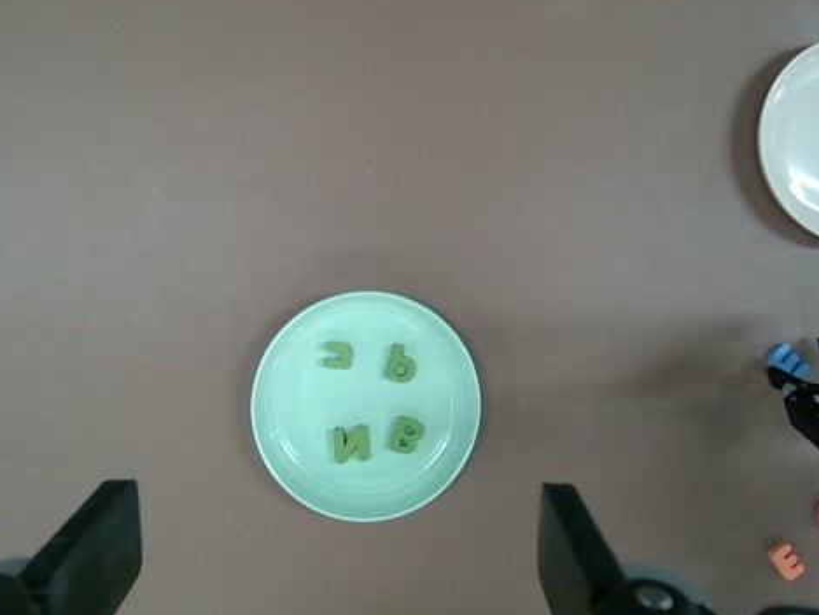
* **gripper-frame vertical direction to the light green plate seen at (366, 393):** down
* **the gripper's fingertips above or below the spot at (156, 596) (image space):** above
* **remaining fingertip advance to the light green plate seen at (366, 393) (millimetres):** 440
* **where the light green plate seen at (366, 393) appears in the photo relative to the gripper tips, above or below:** above
